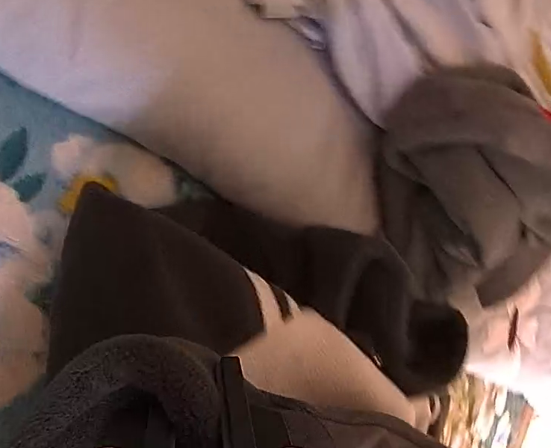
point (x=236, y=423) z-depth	8.3cm.
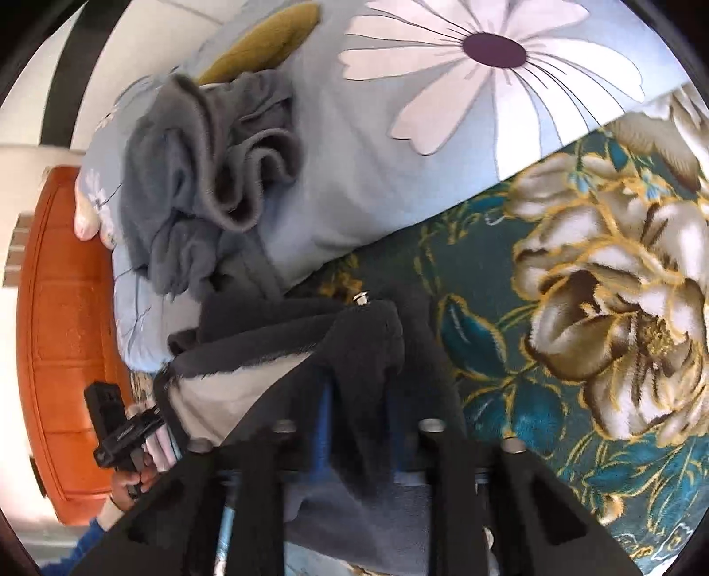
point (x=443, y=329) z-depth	15.9cm.
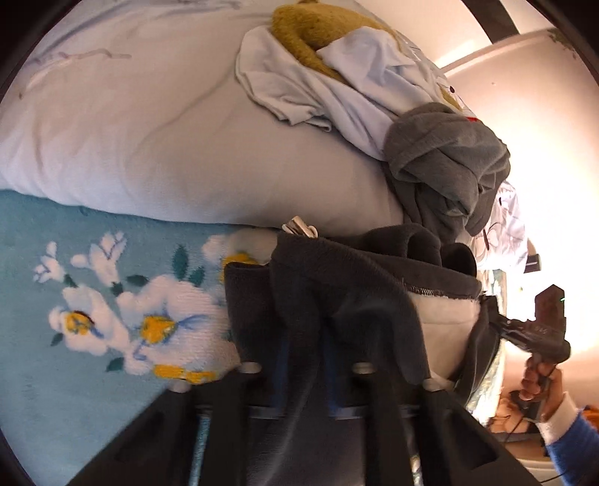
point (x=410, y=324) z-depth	10.4cm.
